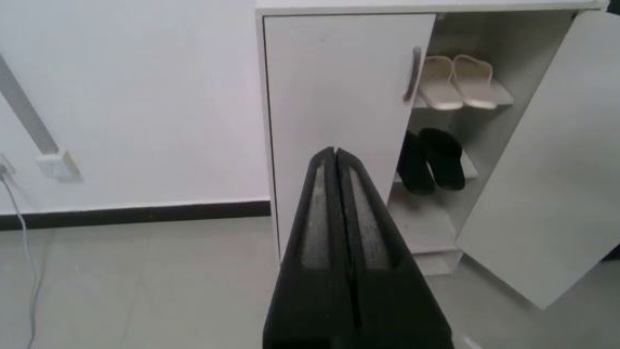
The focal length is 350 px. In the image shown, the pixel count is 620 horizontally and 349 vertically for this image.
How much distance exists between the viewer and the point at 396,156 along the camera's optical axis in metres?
0.603

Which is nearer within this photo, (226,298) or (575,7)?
(575,7)

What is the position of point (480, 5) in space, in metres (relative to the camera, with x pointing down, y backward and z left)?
(-0.205, -0.432, -0.208)

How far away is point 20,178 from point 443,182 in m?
1.000

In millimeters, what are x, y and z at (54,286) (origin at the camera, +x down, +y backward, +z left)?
(283, -878, 645)

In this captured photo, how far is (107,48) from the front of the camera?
2.183ft

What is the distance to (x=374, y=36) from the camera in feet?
1.463

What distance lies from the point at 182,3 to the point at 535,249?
805 millimetres

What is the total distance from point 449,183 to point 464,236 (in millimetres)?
163

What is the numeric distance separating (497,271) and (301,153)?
21.20 inches

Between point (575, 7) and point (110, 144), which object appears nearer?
point (575, 7)

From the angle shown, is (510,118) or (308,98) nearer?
(308,98)

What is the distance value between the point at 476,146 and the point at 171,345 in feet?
2.641

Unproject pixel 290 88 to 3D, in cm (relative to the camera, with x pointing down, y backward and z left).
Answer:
(-11.6, -47.9, 2.7)

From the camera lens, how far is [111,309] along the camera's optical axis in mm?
843

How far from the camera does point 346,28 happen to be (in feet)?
1.423

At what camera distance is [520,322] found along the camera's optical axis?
0.861 metres

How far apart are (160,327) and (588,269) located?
0.882 meters

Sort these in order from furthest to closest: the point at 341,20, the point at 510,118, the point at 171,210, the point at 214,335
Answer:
the point at 171,210, the point at 214,335, the point at 510,118, the point at 341,20

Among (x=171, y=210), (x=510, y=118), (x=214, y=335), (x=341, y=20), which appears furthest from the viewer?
(x=171, y=210)

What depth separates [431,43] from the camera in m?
0.733

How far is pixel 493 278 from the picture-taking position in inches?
37.00

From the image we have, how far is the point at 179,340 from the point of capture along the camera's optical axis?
79.9 cm
